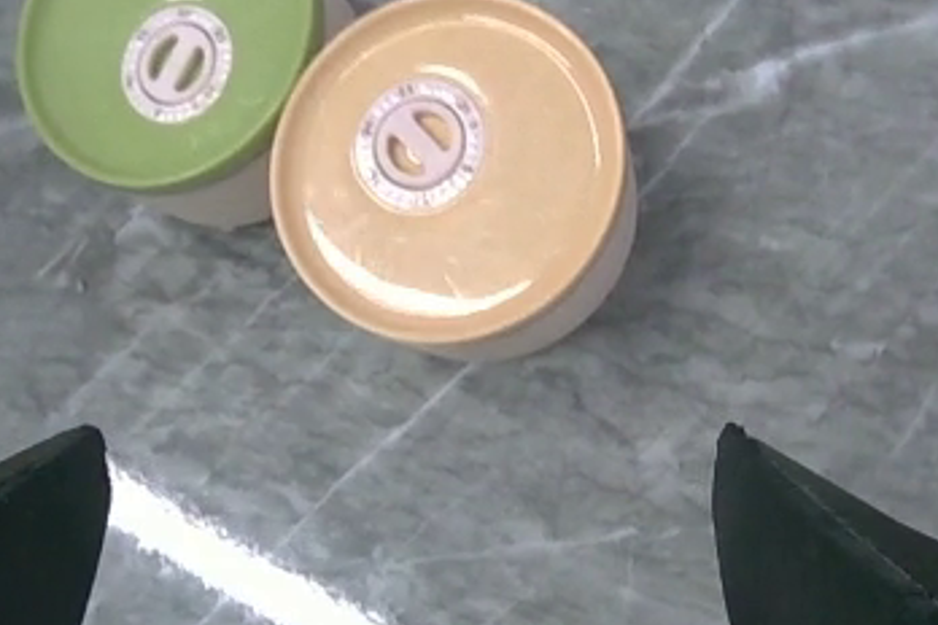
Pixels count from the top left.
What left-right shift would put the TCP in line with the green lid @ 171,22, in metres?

0.091 m to the left

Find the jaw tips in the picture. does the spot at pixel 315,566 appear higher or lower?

lower

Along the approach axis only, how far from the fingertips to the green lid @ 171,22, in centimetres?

23.7 cm

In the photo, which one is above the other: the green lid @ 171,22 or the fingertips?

the green lid @ 171,22

